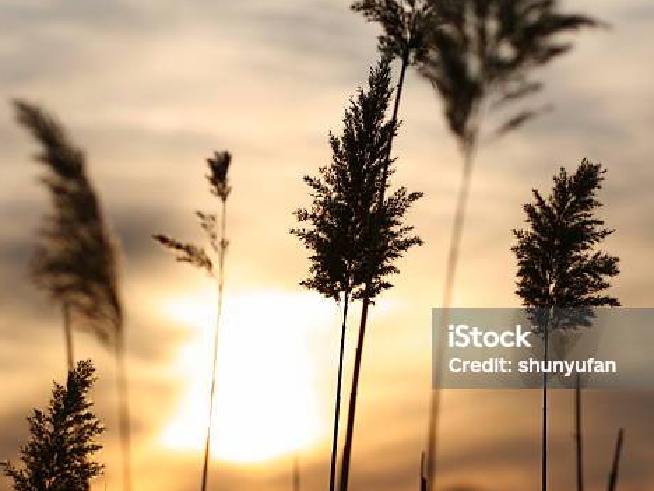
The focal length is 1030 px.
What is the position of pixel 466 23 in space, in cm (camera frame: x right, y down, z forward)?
(125, -199, 920)

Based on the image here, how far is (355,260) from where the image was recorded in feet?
36.4

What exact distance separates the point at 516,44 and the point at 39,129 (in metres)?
4.91

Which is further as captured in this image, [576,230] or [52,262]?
[576,230]

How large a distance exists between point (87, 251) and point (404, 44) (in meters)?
3.90

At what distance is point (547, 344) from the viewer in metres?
14.0

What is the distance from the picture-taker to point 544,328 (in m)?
14.0

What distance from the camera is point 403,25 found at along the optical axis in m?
10.3

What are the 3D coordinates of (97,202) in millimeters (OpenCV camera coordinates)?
(-2376, -448, 10690)

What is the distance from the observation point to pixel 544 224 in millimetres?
13841

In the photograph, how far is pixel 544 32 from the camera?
9191 millimetres

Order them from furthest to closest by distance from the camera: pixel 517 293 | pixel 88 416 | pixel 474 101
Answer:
pixel 88 416 → pixel 517 293 → pixel 474 101

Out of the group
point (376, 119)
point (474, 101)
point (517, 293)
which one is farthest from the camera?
point (517, 293)

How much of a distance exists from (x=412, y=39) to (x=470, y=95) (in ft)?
5.01

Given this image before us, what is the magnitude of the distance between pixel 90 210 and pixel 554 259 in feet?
20.5

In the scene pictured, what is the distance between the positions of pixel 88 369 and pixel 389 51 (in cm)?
812

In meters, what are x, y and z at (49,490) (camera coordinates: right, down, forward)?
(-4.06, 3.58, 15.11)

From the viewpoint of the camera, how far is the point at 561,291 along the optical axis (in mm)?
13564

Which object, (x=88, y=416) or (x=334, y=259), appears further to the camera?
(x=88, y=416)

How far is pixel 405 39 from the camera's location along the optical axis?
405 inches

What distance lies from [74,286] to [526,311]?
6150mm

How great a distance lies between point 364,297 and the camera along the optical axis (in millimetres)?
11083

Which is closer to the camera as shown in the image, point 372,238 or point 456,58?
point 456,58
